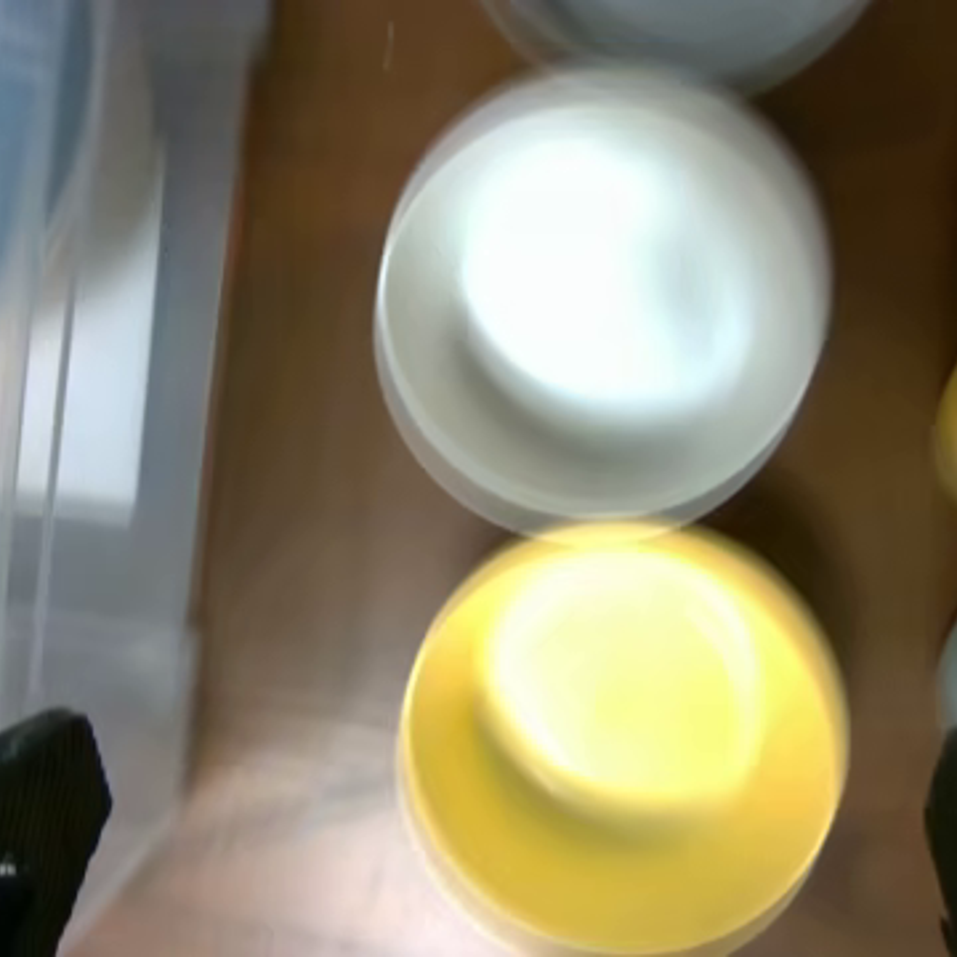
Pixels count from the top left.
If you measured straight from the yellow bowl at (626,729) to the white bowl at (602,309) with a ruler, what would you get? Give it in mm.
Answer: 135 mm.
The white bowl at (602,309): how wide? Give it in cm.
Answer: 12.0 cm.
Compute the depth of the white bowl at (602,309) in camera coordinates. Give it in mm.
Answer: 273 mm.
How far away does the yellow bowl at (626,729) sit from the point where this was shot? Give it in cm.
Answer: 27.8 cm.
